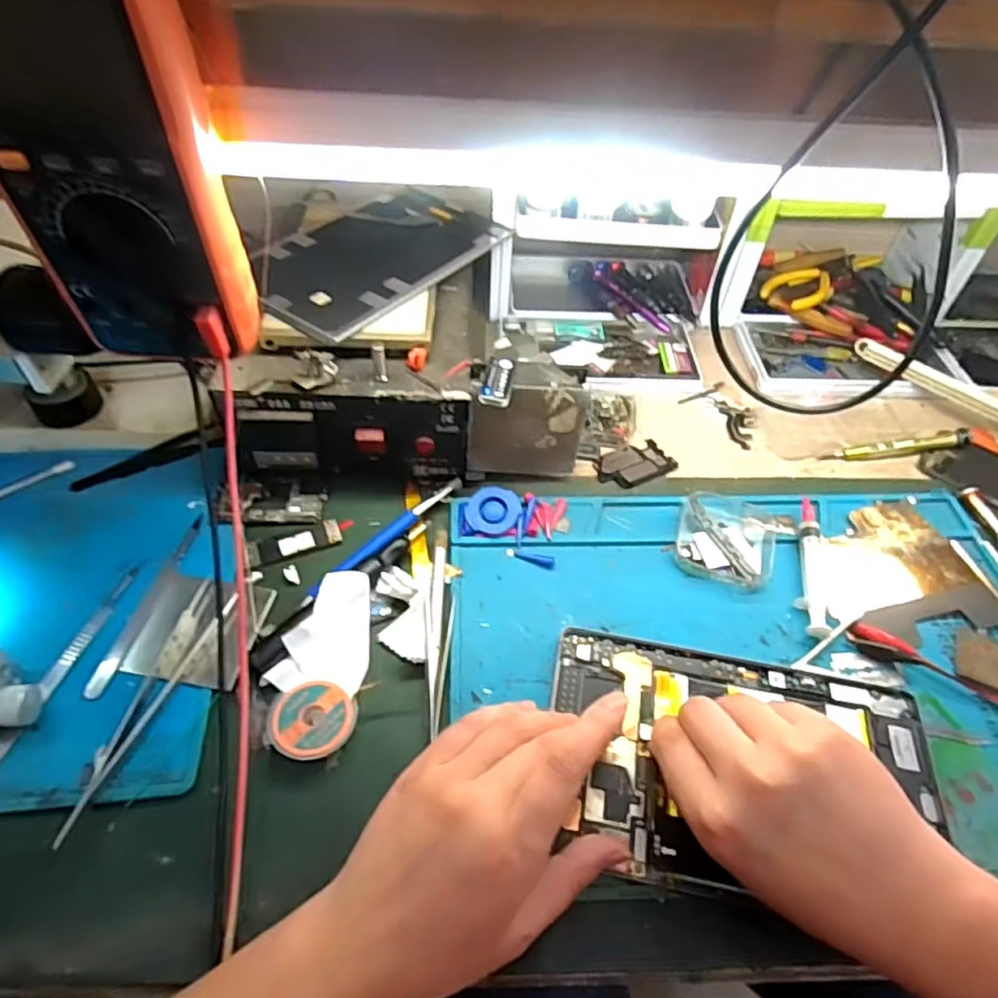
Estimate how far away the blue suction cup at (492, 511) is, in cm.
43.7
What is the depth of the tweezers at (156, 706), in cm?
34.4
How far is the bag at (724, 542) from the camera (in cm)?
43.3
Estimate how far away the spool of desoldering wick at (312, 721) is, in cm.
34.2
